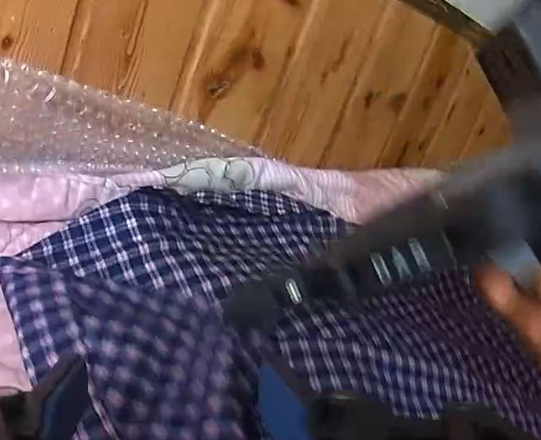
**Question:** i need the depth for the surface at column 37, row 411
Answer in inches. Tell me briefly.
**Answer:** The surface at column 37, row 411 sits about 3.5 inches away.

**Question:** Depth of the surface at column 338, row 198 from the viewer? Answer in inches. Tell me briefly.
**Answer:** Close to 18.8 inches.

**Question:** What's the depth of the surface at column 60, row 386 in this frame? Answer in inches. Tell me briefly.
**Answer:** Around 4.0 inches.

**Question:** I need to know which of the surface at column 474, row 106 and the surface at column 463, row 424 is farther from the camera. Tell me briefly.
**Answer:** I'd go with the surface at column 474, row 106.

